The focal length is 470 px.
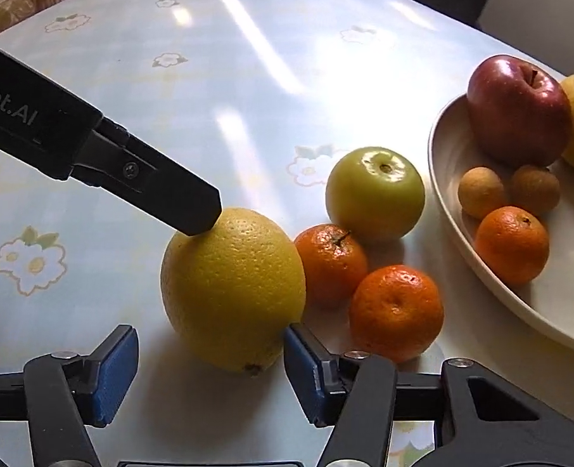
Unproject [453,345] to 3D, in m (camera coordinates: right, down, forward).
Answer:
(0.077, 0.050, 0.202)

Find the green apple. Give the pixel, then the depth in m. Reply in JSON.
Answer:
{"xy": [375, 195], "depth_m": 0.208}

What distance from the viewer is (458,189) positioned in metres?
0.250

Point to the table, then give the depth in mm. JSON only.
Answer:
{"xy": [232, 65], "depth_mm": 335}

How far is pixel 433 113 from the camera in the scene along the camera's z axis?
305 mm

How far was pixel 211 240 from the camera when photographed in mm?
141

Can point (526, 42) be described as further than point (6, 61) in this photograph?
Yes

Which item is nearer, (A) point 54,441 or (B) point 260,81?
(A) point 54,441

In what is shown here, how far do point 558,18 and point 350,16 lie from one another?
750 millimetres

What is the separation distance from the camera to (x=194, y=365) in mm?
193

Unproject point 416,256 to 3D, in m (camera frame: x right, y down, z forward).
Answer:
(0.065, 0.012, 0.232)

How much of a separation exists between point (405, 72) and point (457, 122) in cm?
9.0

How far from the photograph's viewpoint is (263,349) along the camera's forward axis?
14.3 cm

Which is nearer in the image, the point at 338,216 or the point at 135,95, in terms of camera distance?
the point at 338,216

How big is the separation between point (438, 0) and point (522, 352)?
0.719 meters

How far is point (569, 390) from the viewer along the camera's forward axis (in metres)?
0.185

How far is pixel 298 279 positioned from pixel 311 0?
35.4 centimetres

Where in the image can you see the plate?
(441, 185)

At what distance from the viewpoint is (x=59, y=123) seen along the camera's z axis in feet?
0.318

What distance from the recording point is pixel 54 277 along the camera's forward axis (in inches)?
8.49
